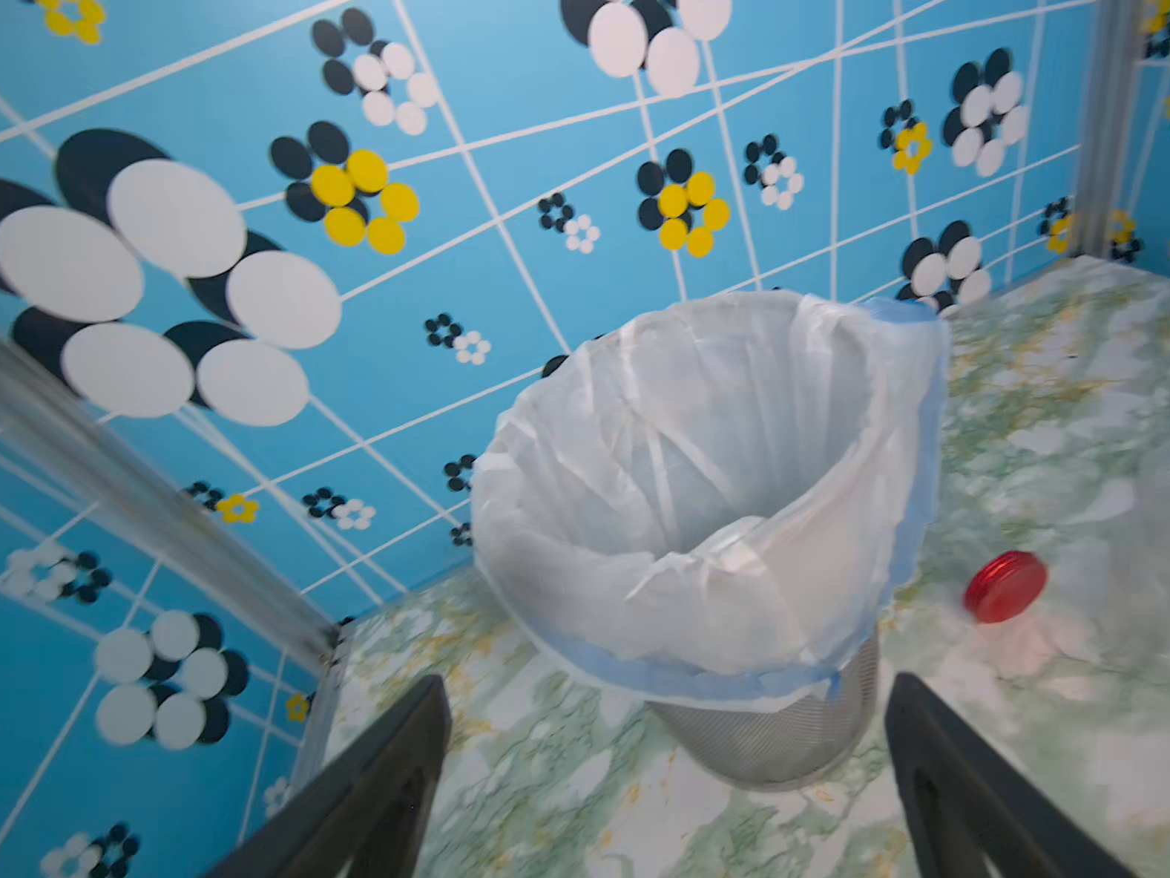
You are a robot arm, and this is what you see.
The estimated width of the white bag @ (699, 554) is 9.8in.
